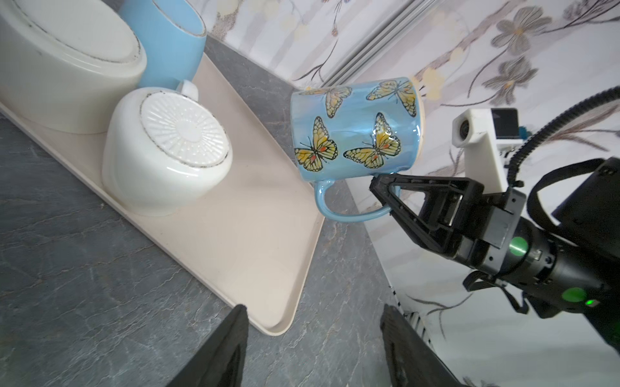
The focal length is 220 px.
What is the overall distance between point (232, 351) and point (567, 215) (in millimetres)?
259

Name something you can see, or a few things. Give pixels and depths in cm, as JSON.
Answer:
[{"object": "butterfly mug", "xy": [355, 134], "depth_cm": 18.3}]

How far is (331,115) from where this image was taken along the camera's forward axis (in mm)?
184

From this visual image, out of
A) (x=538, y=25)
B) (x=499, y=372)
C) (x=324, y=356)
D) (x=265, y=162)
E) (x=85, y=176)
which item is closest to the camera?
(x=85, y=176)

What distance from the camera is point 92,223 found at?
182mm

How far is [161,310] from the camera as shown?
7.59 inches

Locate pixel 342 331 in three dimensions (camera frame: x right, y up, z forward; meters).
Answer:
(0.047, -0.222, 0.366)

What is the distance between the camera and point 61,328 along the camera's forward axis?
14.8 cm

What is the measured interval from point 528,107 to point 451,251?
0.541m

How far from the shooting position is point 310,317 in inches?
12.72

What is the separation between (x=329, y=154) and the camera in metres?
0.190

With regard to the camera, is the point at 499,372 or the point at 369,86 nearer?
the point at 369,86

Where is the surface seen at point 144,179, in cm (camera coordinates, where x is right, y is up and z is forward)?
(-13.0, 0.9, 16.5)

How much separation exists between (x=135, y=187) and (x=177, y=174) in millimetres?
38

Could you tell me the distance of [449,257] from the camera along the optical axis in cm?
17.2

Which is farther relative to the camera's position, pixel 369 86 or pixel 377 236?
pixel 377 236

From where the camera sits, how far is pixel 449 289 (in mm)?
596

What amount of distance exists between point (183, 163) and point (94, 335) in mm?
132
